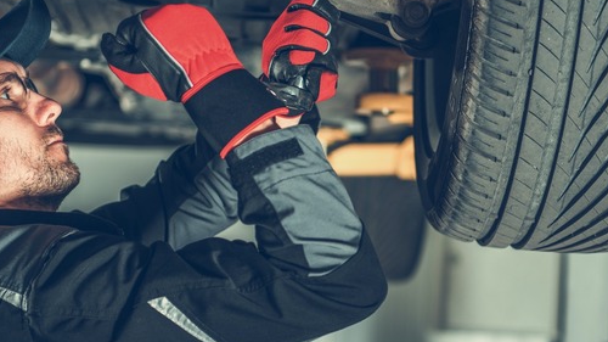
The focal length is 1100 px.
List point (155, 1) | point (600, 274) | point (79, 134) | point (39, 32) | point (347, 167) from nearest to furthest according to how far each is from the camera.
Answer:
point (39, 32), point (155, 1), point (347, 167), point (79, 134), point (600, 274)

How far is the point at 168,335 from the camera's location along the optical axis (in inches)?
55.2

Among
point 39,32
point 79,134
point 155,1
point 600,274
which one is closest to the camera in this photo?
point 39,32

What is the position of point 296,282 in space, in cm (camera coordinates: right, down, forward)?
(-1, 14, 140)

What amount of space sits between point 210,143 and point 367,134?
1406mm

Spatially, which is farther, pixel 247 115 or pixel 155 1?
pixel 155 1

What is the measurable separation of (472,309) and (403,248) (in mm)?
1418

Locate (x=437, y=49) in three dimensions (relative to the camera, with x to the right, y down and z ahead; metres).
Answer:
(0.21, -0.19, 1.73)

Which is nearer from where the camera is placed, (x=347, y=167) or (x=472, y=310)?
(x=347, y=167)

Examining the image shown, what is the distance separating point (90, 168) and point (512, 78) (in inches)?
145

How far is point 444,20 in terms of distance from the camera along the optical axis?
171 centimetres

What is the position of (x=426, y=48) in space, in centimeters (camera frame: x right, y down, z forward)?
(19, -19, 172)

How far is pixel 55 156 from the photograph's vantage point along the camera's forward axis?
165 cm

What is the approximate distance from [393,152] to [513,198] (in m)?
1.10

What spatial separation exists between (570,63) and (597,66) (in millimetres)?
41

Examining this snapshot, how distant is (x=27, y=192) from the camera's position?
1.65m

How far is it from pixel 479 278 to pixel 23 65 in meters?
3.55

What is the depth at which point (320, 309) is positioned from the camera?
1404 millimetres

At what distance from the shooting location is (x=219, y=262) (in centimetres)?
143

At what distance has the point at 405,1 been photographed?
1.64 metres

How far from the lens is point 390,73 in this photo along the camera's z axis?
7.67 ft

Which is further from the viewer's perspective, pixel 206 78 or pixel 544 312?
pixel 544 312

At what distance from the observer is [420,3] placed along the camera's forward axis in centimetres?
164
